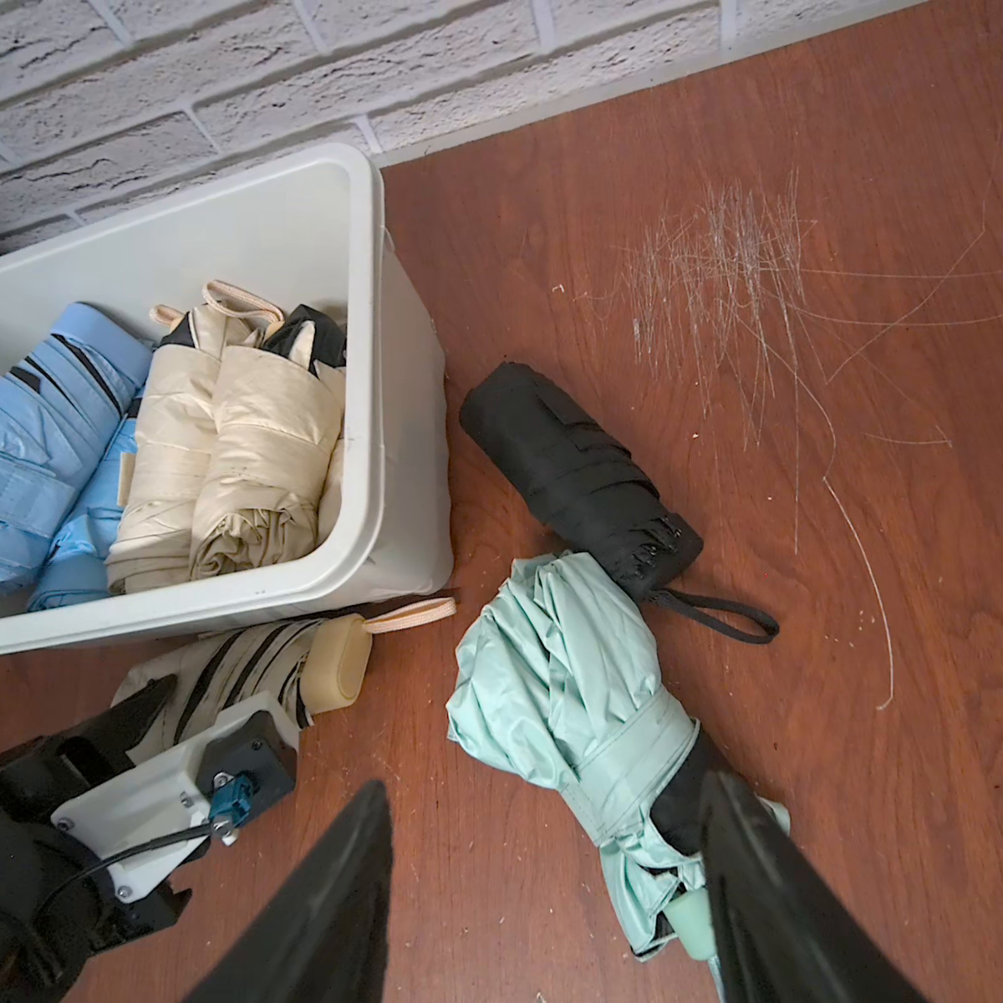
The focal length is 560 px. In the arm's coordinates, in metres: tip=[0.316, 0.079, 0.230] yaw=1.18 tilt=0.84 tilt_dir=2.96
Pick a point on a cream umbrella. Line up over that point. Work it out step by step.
Cream umbrella: pixel (251, 664)
Going straight down, the gripper lands at: (641, 753)
Gap right in the picture ~ -0.219 m
Gap up in the picture ~ 0.038 m
Picture right, in the arm's axes = (cos(yaw), sin(yaw)) = (cos(1.18), sin(1.18)) = (0.381, 0.925)
Picture up, in the arm's axes = (-sin(yaw), cos(yaw)) = (-0.925, 0.381)
Move = gap right * picture right + gap up * picture up = -0.219 * (0.381, 0.925) + 0.038 * (-0.925, 0.381) = (-0.119, -0.188) m
Target = tip + move = (0.316, 0.079) + (-0.119, -0.188) = (0.197, -0.109) m
Distance to move = sqrt((-0.119)**2 + (-0.188)**2) = 0.222 m
Lined up to begin with (within 0.02 m)? 0.222 >= 0.02, so no
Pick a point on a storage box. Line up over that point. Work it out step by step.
Storage box: pixel (127, 618)
Going straight down, the gripper lands at: (641, 753)
Gap right in the picture ~ -0.197 m
Gap up in the picture ~ 0.048 m
Picture right, in the arm's axes = (cos(yaw), sin(yaw)) = (cos(1.18), sin(1.18)) = (0.381, 0.925)
Picture up, in the arm's axes = (-sin(yaw), cos(yaw)) = (-0.925, 0.381)
Move = gap right * picture right + gap up * picture up = -0.197 * (0.381, 0.925) + 0.048 * (-0.925, 0.381) = (-0.119, -0.164) m
Target = tip + move = (0.316, 0.079) + (-0.119, -0.164) = (0.197, -0.085) m
Distance to move = sqrt((-0.119)**2 + (-0.164)**2) = 0.203 m
Lined up to begin with (within 0.02 m)? 0.203 >= 0.02, so no
